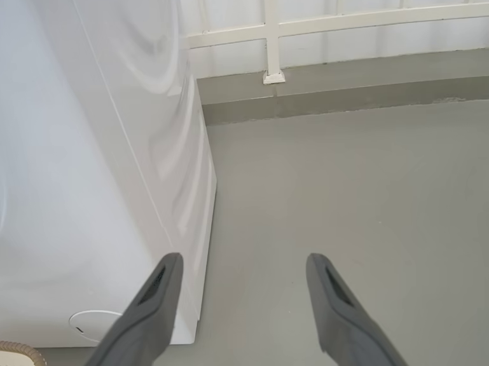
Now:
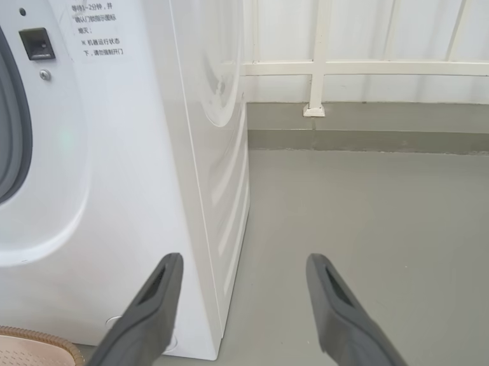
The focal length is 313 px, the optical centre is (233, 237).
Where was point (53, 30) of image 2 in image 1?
out of view
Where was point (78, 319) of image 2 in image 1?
[39, 323]
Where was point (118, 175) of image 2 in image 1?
[31, 152]
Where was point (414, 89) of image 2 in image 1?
[373, 43]
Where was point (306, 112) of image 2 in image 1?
[265, 79]
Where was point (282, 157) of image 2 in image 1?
[247, 129]
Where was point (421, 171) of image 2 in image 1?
[388, 125]
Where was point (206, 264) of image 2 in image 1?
[162, 244]
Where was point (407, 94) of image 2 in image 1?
[367, 49]
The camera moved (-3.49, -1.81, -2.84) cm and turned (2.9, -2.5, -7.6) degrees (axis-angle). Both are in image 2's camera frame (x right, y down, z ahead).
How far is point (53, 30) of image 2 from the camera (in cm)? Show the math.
Match in image 1: out of view, so can't triangulate
Depth ≈ 22.8 cm
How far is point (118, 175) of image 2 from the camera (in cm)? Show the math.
Match in image 1: (31, 152)
Lens distortion: small
Corrected for the turn = (31, 152) rotated by (-2.9, 2.5, 7.6) degrees = (64, 147)
Parallax in x = 64 - 118 = -54 px
Pixels from centre = 64 - 233 = -169 px
Depth = (focal length * move right - pixels from centre * move ahead) / parallax = (313 * (-3.49) - (-169) * (-2.84)) / (-54) = (-1092.37 - 479.96) / (-54) = -1572.33 / (-54) = 29.1 cm
